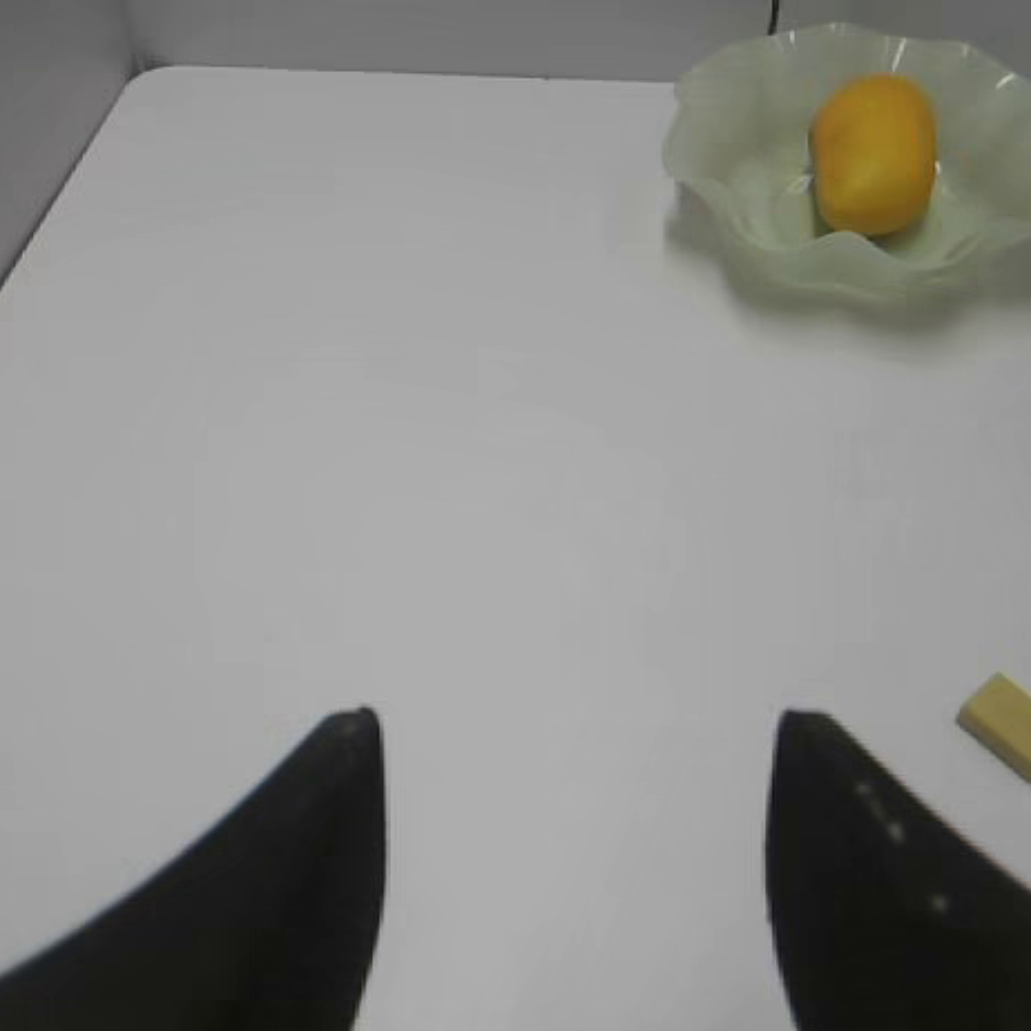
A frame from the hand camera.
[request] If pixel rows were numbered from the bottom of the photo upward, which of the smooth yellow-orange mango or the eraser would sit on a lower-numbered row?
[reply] the eraser
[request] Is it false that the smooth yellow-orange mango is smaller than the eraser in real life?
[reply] yes
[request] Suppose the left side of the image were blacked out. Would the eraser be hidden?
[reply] no
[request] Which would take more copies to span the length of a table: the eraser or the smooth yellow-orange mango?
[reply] the eraser
